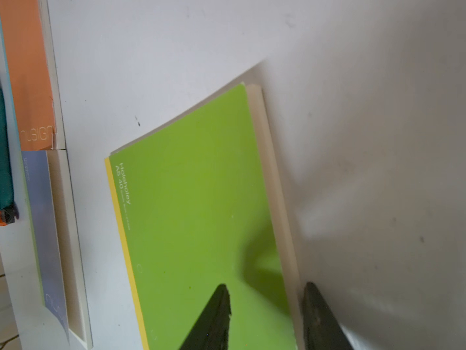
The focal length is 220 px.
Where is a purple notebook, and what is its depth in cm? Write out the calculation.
Pixel: (33, 158)
Edges: (33, 151), (58, 319)
Span in the image = √((58 - 33)² + (319 - 151)²) = 170 px
Physical span ≈ 19.5 cm
Depth = focal length × physical span / span in the image = 220 × 19.5 / 170 = 25.2 cm
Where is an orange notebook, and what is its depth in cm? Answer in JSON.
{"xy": [23, 6], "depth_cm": 23.0}
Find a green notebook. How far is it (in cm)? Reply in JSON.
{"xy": [189, 187], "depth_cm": 11.5}
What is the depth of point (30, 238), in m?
0.318
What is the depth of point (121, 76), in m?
0.152
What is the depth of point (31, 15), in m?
0.221
